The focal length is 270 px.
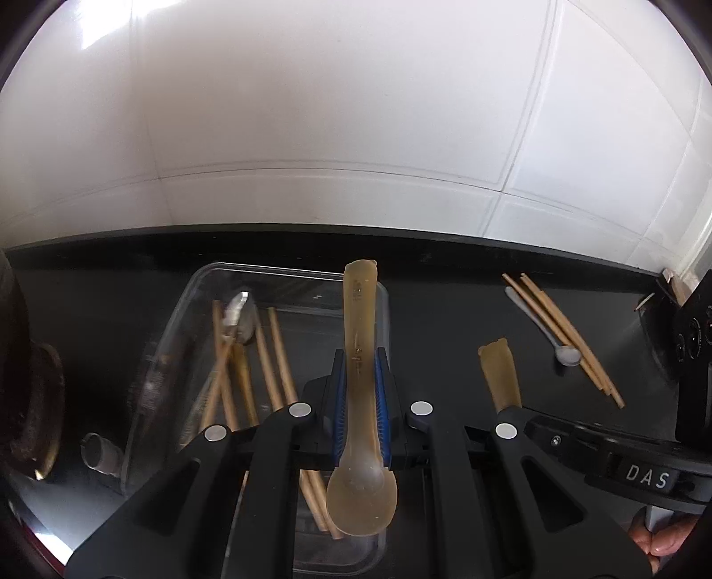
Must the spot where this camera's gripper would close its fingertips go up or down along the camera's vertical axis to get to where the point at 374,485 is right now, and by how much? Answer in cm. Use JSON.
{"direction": "down", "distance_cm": 4.2}

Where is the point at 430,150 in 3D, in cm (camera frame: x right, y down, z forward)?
(8.9, -16.8, 28.3)

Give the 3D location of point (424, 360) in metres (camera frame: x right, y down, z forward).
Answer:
(0.073, 0.070, 0.276)

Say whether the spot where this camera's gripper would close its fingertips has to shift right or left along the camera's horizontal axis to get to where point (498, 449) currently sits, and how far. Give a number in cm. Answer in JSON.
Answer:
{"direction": "right", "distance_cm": 3.9}

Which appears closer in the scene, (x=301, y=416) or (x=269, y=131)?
(x=301, y=416)

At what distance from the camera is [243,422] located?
0.223m

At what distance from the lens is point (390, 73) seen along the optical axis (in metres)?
0.214

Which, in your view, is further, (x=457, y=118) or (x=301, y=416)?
(x=457, y=118)

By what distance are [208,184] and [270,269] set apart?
15.0 centimetres

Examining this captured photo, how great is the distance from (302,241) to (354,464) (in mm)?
299

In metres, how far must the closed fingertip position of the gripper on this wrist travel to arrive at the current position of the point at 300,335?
0.167

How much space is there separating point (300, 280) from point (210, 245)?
159 mm

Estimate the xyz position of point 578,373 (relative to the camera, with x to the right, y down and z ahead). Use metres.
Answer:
(0.300, 0.107, 0.267)

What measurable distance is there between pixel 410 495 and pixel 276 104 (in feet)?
1.361

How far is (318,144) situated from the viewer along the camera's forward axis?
0.276 m

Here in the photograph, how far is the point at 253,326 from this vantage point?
28.6 centimetres

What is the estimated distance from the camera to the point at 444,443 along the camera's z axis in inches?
2.50

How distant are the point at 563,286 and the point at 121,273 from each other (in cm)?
72.8

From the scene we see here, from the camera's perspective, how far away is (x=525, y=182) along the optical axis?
30.5 cm

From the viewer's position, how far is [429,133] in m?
0.267

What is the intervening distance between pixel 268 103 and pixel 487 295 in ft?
1.177

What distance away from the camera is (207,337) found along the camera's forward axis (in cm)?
27.0

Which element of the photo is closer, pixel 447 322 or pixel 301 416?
pixel 301 416

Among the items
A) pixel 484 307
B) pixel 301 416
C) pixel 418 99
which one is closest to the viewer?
pixel 301 416

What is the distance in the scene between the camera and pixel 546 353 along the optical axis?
28.6 centimetres

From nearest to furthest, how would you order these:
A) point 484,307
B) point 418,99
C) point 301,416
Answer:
1. point 301,416
2. point 418,99
3. point 484,307

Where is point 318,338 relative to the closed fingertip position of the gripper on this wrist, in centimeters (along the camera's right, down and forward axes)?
(-3.8, 1.2, 15.6)
